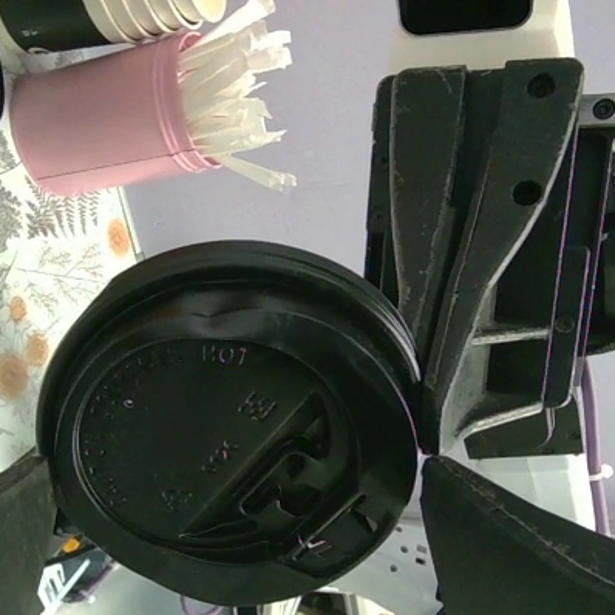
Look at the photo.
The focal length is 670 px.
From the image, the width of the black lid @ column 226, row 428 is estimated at 8 centimetres.
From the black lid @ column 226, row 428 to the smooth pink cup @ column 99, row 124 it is 45 centimetres.
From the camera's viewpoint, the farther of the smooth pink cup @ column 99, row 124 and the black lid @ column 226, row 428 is the smooth pink cup.
